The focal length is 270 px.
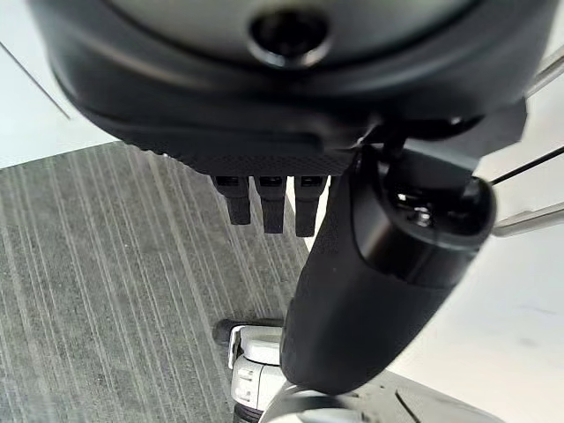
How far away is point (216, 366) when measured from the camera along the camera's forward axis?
1.744 ft

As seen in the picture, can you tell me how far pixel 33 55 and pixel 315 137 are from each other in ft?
1.666

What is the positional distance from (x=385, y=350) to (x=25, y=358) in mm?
684

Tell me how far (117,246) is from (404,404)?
1.915ft

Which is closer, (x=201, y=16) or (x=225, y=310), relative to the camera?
(x=201, y=16)

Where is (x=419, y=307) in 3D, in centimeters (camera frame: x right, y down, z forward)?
(3.2, 2.2, 6.8)

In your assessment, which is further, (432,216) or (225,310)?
(225,310)

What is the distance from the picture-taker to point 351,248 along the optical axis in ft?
0.218

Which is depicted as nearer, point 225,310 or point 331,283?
point 331,283

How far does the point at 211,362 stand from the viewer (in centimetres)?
53.1

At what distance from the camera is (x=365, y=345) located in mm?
81

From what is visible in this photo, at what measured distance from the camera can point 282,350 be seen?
0.118 m

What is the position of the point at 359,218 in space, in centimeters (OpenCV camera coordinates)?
(1.6, -0.1, 6.3)

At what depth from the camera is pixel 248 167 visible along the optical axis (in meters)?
0.088

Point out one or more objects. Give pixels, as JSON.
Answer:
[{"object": "grey floor", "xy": [107, 291]}]

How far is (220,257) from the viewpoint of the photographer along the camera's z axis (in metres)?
0.571

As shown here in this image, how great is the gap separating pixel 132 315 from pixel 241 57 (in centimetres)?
60.4

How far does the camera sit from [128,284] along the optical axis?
0.530 meters
